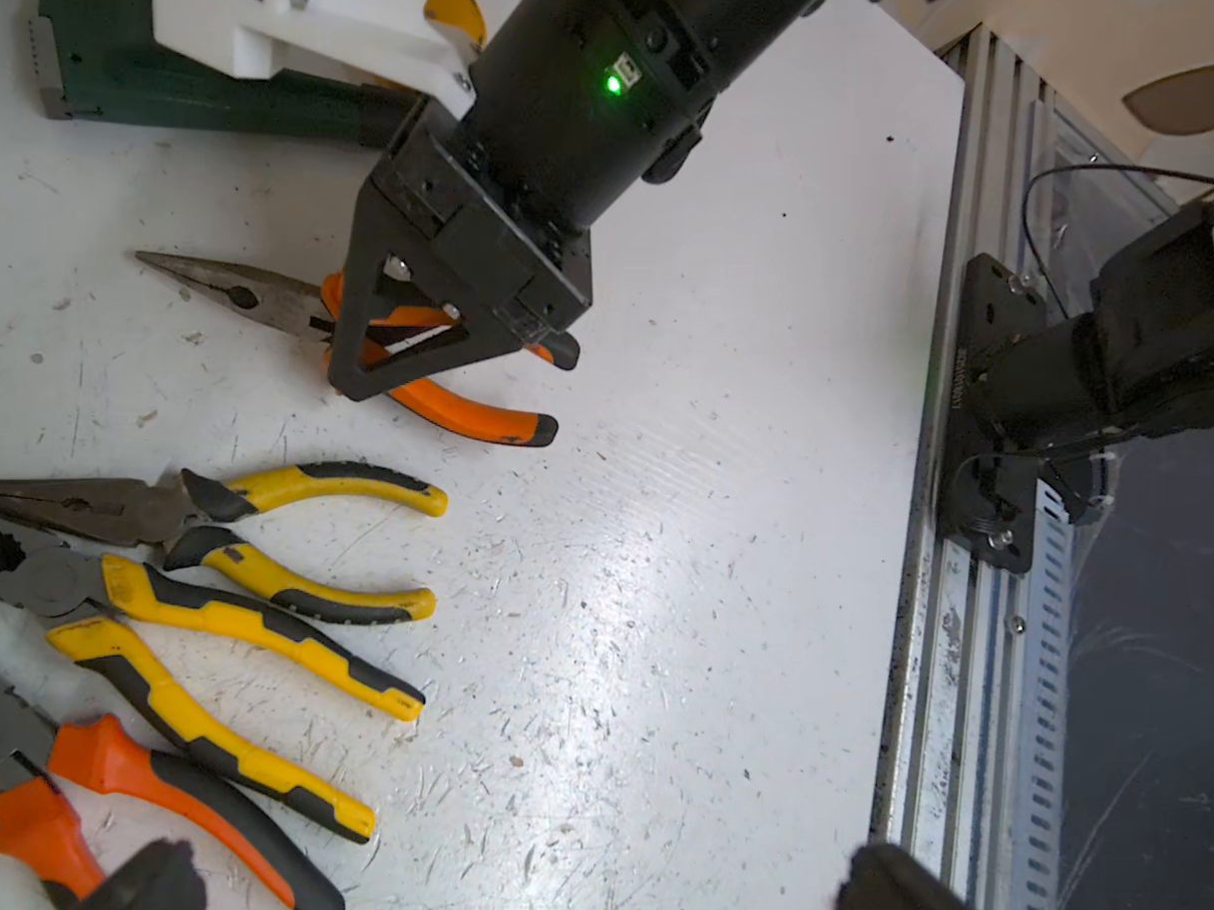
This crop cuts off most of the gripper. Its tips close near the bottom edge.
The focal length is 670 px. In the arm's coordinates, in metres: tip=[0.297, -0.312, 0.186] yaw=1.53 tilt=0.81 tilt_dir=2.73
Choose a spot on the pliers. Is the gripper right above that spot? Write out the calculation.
Pliers: at (176, 513)
Where the gripper would land: (357, 764)
Offset right in the picture ≈ -0.068 m
Offset up in the picture ≈ 0.080 m
Picture right, in the arm's axes = (cos(yaw), sin(yaw)) = (cos(1.53), sin(1.53)) = (0.041, 0.999)
Picture up, in the arm's axes = (-sin(yaw), cos(yaw)) = (-0.999, 0.041)
Move = offset right * picture right + offset up * picture up = -0.068 * (0.041, 0.999) + 0.080 * (-0.999, 0.041) = (-0.083, -0.065) m
New position = tip + move = (0.297, -0.312) + (-0.083, -0.065) = (0.214, -0.377) m
Distance to move = sqrt((-0.083)^2 + (-0.065)^2) = 0.105 m
Lined up (within 0.02 m)? 0.105 >= 0.02, so no
